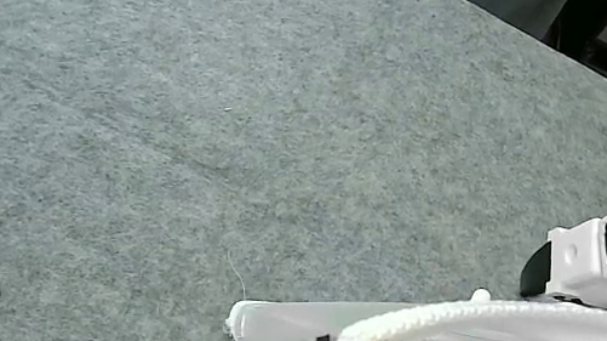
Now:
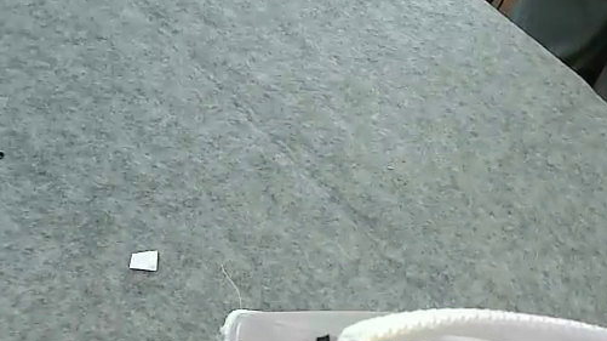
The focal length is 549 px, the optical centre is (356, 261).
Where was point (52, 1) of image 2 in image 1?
out of view
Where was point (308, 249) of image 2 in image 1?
[164, 222]
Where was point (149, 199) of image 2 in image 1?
out of view
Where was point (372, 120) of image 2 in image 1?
[193, 63]
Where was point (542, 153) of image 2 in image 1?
[379, 52]
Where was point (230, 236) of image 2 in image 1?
[71, 234]
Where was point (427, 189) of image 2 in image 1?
[273, 122]
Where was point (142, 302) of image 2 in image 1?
out of view
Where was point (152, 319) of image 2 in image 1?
out of view
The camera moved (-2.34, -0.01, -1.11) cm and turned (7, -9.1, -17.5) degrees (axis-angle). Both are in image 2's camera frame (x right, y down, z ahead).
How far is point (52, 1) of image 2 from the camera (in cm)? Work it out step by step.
In image 1: out of view, so can't triangulate
Depth: about 36.8 cm
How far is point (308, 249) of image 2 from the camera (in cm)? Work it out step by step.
In image 1: (164, 222)
Lens distortion: small
Corrected for the turn = (164, 222) rotated by (-7, 9.1, 17.5) degrees = (267, 248)
Parallax in x = 267 - 308 = -41 px
Pixels from centre = 267 - 356 = -89 px
Depth = (focal length * move right - pixels from centre * move ahead) / parallax = (549 * (-2.34) - (-89) * (-1.11)) / (-41) = (-1284.66 - 98.79) / (-41) = -1383.45 / (-41) = 33.7 cm
